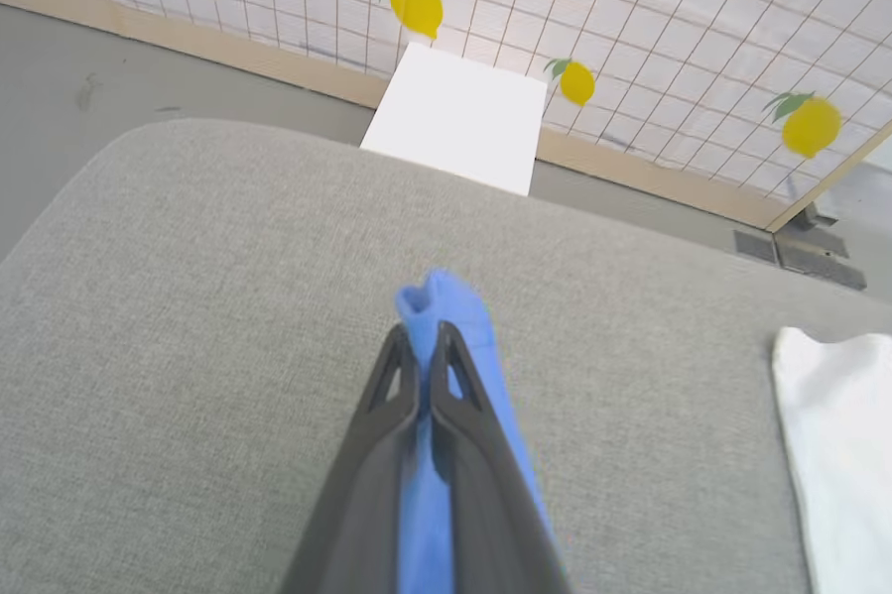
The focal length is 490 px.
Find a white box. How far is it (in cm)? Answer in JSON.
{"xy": [455, 112], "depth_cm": 68.0}
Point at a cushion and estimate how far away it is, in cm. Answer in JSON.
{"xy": [120, 360], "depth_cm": 23.2}
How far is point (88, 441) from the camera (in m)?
0.213
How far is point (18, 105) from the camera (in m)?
0.785
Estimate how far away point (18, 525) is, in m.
0.194
